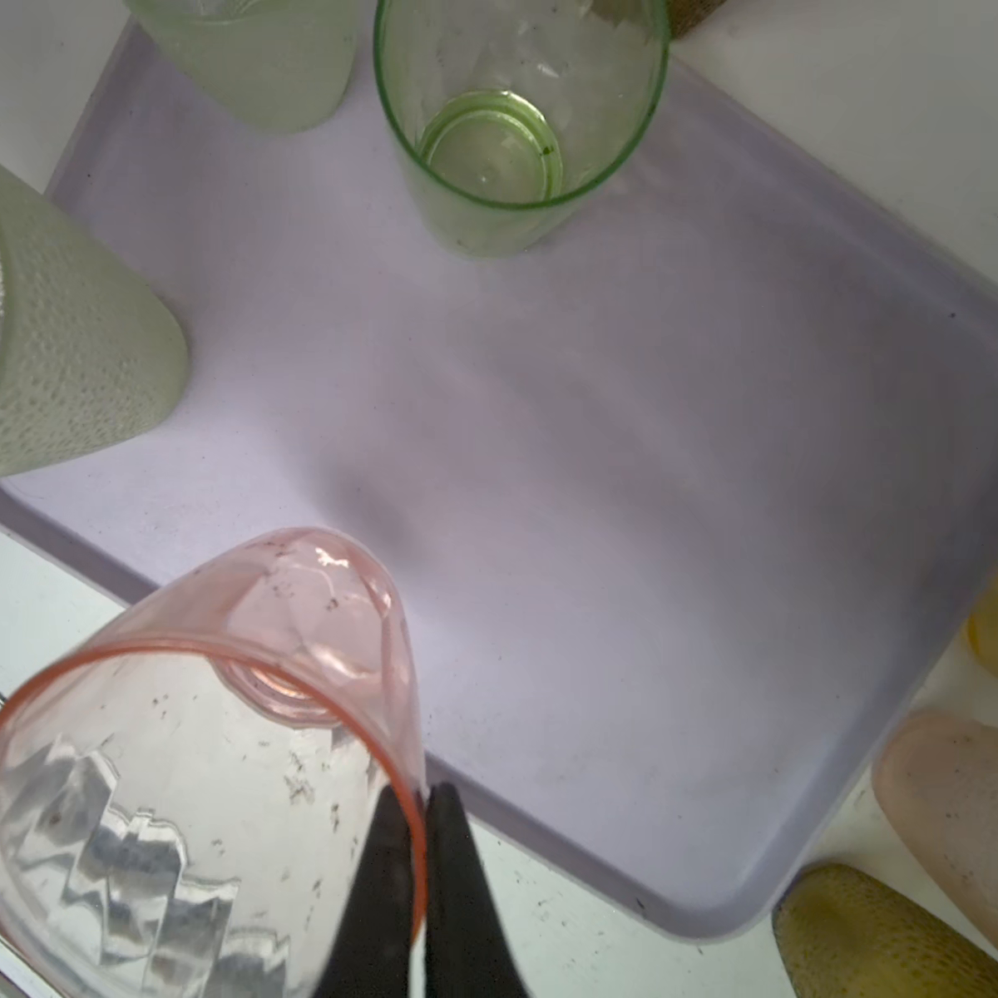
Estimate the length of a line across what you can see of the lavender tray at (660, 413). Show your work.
Actual span ≈ 38.9 cm
Edge pixels: (75, 135), (936, 657)
Span in pixels = √((936 − 75)² + (657 − 135)²) = 1007 px
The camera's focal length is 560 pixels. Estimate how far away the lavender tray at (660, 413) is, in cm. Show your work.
Depth = focal length × actual span ÷ span in pixels = 560 × 38.9 ÷ 1007 = 21.6 cm
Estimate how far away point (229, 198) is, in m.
0.215
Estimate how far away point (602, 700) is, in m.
0.234
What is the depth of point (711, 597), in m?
0.230
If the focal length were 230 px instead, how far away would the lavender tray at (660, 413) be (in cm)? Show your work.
Depth = focal length × actual span ÷ span in pixels = 230 × 38.9 ÷ 1007 = 8.9 cm
